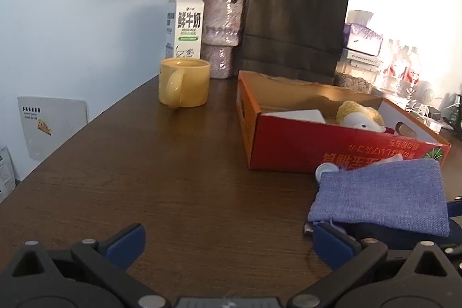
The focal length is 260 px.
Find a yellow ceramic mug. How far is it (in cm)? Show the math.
Pixel: (183, 78)
Edges: (158, 82), (208, 84)
Size in the image = √((208 - 158)² + (84 - 82)²) = 50 px
Actual size ≈ 9.1 cm
Depth = focal length × actual size / size in the image = 260 × 9.1 / 50 = 47.3 cm
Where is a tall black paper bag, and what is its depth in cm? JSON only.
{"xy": [294, 21], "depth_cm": 59.0}
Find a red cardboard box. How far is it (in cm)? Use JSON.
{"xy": [277, 143], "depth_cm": 29.3}
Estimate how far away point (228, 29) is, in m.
0.61
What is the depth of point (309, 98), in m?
0.50
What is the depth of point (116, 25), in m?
0.73
